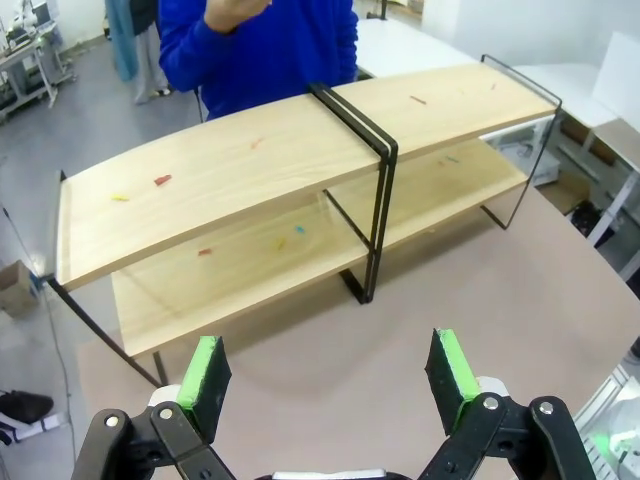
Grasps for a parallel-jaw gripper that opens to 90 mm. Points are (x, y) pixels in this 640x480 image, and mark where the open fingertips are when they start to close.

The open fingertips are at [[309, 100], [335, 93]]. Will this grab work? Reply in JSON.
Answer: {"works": false, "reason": "off_balance"}

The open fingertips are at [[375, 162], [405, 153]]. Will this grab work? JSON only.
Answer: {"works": false, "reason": "off_balance"}

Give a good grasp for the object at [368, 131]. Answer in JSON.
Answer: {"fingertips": [[328, 127], [374, 116]]}

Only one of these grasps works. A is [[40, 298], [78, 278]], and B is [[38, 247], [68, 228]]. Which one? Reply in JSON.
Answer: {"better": "B", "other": "slips"}

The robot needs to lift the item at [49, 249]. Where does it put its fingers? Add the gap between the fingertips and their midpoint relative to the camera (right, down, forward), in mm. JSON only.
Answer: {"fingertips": [[41, 241], [64, 230]], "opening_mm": 35, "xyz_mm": [-320, -11, 350]}

